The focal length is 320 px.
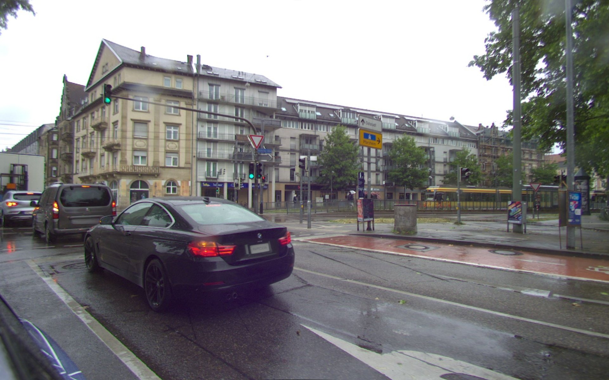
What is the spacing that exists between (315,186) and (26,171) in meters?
42.2

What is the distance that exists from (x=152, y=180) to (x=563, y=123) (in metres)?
43.1

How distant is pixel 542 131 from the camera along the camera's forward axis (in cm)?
1877

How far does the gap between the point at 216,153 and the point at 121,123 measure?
12.7 metres

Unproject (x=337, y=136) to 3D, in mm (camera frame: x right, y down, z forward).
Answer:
(6389, -8558, 53242)

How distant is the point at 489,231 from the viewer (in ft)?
43.9

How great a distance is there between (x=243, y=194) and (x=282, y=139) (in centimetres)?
1147

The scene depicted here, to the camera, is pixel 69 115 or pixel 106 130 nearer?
pixel 106 130

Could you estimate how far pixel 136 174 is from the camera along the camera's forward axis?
135 feet

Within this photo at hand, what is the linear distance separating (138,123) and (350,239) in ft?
131

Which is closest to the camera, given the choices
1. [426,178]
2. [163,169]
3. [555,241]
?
[555,241]

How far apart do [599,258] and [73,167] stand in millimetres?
67966

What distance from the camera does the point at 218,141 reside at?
46219 millimetres

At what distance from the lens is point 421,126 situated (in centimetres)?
6798

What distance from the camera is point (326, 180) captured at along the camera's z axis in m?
51.3

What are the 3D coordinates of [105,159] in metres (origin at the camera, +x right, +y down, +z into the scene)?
(-27.66, -4.04, 45.15)

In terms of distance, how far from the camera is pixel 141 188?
42.0 metres

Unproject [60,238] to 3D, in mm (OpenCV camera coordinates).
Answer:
(-6968, 1400, 9199)

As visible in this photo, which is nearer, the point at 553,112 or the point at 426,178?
the point at 553,112

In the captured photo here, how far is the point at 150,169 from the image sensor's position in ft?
138

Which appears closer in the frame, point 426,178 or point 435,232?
point 435,232

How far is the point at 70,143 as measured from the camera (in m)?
58.1

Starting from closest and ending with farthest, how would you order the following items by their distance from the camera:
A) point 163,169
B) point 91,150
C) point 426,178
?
1. point 163,169
2. point 91,150
3. point 426,178
